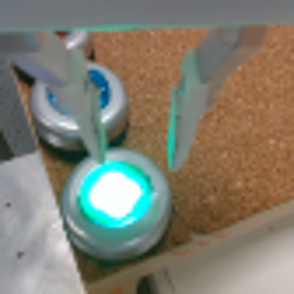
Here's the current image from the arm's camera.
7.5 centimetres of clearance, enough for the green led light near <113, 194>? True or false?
true
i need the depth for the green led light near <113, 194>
Somewhere near 21.4 centimetres.
